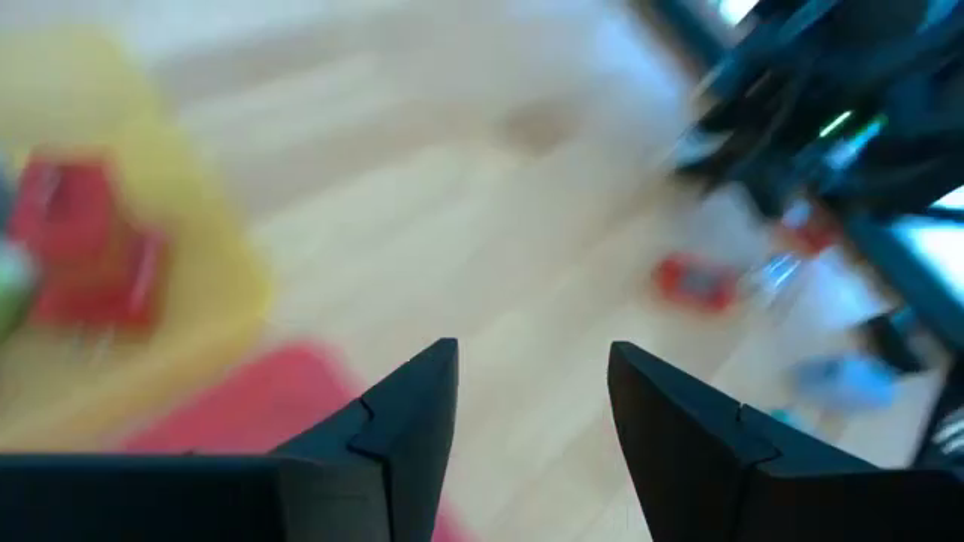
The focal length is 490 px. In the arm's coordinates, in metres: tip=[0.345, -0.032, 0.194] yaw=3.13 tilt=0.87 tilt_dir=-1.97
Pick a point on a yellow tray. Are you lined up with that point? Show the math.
Yellow tray: pixel (79, 100)
Going straight down, the gripper lands at: (362, 448)
Error right in the image: about -0.191 m
Error up in the image: about 0.192 m
Image right, in the arm's axes = (cos(yaw), sin(yaw)) = (cos(3.13), sin(3.13)) = (-1.000, 0.012)
Image up, in the arm's axes = (-sin(yaw), cos(yaw)) = (-0.012, -1.000)
Move = error right * image right + error up * image up = -0.191 * (-1.000, 0.012) + 0.192 * (-0.012, -1.000) = (0.189, -0.194) m
Goal = tip + move = (0.345, -0.032) + (0.189, -0.194) = (0.534, -0.226) m
Length of the move = sqrt(0.189^2 + (-0.194)^2) = 0.271 m
Lined up (within 0.02 m)? 0.271 >= 0.02, so no
